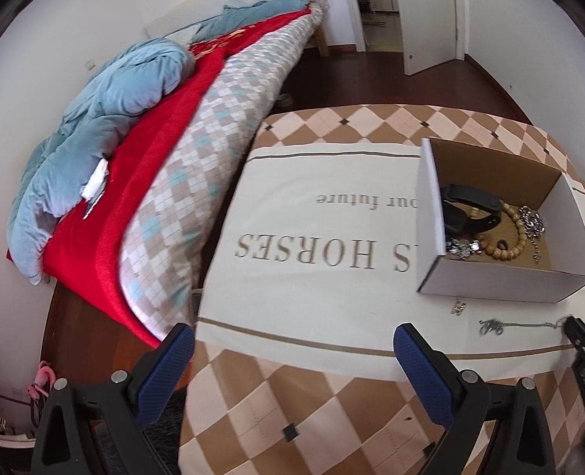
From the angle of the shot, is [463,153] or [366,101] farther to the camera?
[366,101]

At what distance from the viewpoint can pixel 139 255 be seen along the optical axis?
0.28 m

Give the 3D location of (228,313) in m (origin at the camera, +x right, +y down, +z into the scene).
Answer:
(-0.064, 0.075, 0.227)

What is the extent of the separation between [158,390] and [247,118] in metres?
0.49

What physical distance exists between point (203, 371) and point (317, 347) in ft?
0.38

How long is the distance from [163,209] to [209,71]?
17.78 inches

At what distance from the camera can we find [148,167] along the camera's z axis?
0.34 m

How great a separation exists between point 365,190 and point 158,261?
274 millimetres

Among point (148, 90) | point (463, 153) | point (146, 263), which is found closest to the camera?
point (463, 153)

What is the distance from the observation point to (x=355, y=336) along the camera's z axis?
0.19 metres

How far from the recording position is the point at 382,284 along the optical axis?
20.2 centimetres

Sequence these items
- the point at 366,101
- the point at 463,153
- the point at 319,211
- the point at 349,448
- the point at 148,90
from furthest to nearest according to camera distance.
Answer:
1. the point at 366,101
2. the point at 148,90
3. the point at 319,211
4. the point at 463,153
5. the point at 349,448

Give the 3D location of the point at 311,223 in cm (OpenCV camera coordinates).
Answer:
(1.9, -1.5, 25.5)

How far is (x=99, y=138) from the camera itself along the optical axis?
0.40 metres

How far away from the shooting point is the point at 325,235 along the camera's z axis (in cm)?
24.3

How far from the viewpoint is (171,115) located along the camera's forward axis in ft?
1.36

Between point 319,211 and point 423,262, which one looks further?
point 319,211

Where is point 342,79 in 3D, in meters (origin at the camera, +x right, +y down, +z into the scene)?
(0.314, -1.026, 1.307)

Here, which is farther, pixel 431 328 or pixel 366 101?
pixel 366 101

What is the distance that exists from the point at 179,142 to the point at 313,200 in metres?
0.28

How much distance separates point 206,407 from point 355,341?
156 mm

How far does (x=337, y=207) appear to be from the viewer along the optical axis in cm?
25.6

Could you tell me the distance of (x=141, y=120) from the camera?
0.51 m
